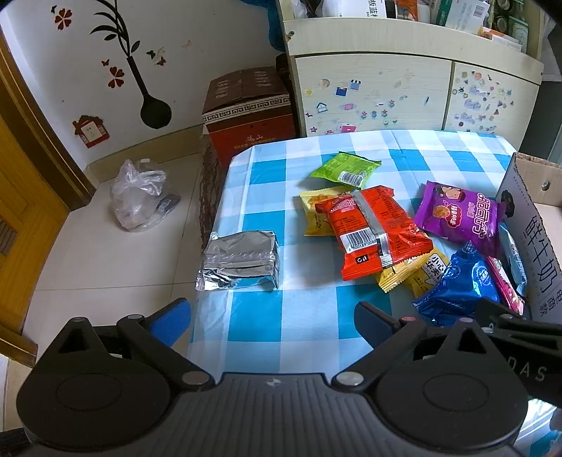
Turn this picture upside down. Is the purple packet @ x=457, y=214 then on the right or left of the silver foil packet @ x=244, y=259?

left

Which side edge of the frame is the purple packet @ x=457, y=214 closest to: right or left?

right

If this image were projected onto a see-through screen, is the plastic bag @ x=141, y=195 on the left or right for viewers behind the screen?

right

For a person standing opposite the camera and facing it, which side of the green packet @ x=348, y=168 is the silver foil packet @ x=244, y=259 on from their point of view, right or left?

right

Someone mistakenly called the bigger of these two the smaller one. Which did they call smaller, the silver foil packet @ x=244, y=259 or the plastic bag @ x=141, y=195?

the plastic bag

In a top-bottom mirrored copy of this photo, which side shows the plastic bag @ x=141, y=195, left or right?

left

